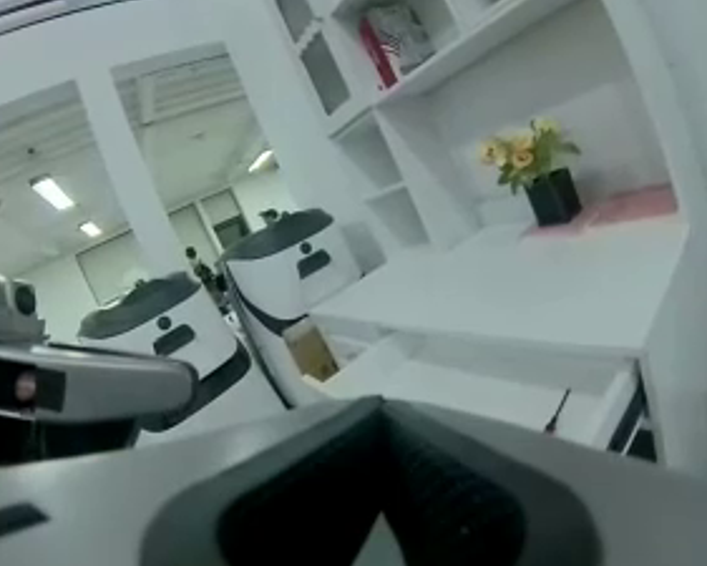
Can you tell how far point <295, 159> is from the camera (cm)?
Around 212.0 cm.
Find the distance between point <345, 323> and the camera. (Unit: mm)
It's about 1069 mm away.
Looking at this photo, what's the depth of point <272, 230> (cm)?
167.8 cm or so.
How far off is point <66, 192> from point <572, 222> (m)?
approx 4.438 m
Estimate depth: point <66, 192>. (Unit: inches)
Looks like 134.9 in.
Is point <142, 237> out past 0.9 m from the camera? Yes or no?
yes
